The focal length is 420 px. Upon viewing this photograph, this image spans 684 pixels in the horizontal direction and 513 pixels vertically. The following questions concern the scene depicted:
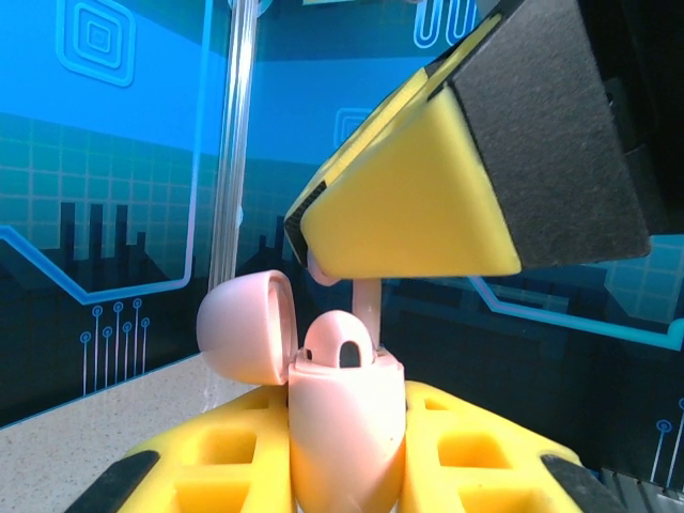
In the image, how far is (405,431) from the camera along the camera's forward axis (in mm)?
67

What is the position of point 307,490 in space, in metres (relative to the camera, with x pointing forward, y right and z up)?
(0.064, -0.005, -0.036)

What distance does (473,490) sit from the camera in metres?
0.054

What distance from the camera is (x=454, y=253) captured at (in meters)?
0.074

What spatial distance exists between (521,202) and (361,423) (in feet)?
0.149

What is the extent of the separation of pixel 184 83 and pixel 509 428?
31.71 inches

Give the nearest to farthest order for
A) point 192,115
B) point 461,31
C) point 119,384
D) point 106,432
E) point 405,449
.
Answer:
point 405,449 → point 106,432 → point 461,31 → point 119,384 → point 192,115

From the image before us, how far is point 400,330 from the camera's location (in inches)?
28.96

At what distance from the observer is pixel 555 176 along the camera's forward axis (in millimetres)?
73

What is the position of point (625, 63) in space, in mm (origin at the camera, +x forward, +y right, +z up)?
(87, 60, 41)

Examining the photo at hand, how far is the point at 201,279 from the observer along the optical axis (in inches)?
33.66

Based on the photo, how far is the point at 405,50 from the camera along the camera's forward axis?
69.3cm

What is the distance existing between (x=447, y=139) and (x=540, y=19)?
27 mm

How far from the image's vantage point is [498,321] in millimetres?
662

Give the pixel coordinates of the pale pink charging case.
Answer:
(342, 412)

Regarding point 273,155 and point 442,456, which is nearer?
point 442,456

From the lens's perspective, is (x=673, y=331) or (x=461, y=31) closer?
(x=673, y=331)

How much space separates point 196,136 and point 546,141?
0.798 meters
